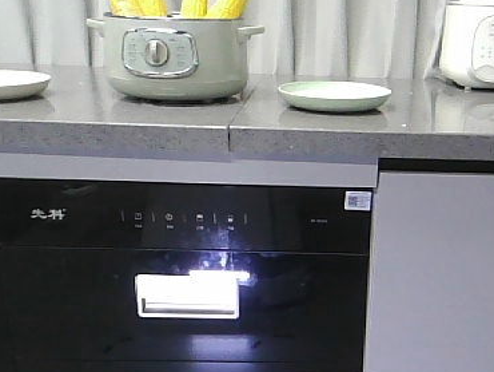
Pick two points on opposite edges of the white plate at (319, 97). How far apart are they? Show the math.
Real size ≈ 17.2 cm
Edge pixels: (283, 97), (387, 97)
Apparent size = 387 - 283 = 104 px
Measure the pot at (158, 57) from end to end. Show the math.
Real size ≈ 23.1 cm
Edge pixels: (104, 55), (246, 61)
Apparent size = √((246 - 104)² + (61 - 55)²) = 142 px
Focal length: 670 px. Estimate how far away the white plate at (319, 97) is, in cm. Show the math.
Depth = focal length · real size / apparent size = 670 · 17.2 / 104 = 110.8 cm
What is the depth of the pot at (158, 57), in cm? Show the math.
Depth = focal length · real size / apparent size = 670 · 23.1 / 142 = 109.0 cm
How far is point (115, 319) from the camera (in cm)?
109.9
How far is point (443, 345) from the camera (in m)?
1.131
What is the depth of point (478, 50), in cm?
134.2
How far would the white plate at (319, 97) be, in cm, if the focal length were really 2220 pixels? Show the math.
Depth = focal length · real size / apparent size = 2220 · 17.2 / 104 = 367.2 cm
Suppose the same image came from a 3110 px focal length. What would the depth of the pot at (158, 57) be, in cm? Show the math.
Depth = focal length · real size / apparent size = 3110 · 23.1 / 142 = 505.9 cm
